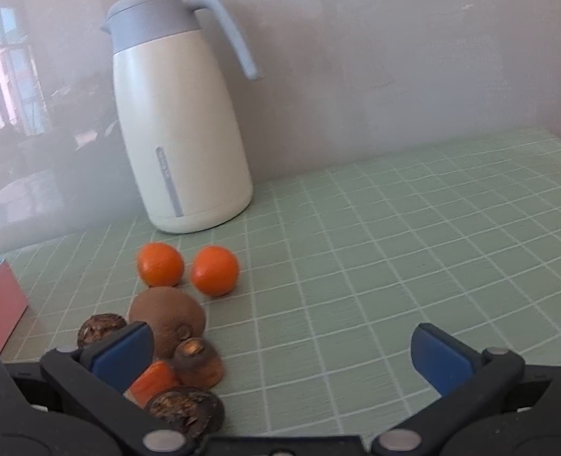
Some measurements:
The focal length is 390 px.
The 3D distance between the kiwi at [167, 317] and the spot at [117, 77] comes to 275 millimetres.
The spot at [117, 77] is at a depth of 379 millimetres.
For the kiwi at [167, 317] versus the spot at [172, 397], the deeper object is the kiwi at [167, 317].
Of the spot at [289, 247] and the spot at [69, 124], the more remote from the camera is the spot at [69, 124].
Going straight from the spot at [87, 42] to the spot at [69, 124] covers 116 millimetres.
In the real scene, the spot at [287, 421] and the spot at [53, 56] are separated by 521 millimetres, point to point.
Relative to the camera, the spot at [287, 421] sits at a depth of 197 millimetres.
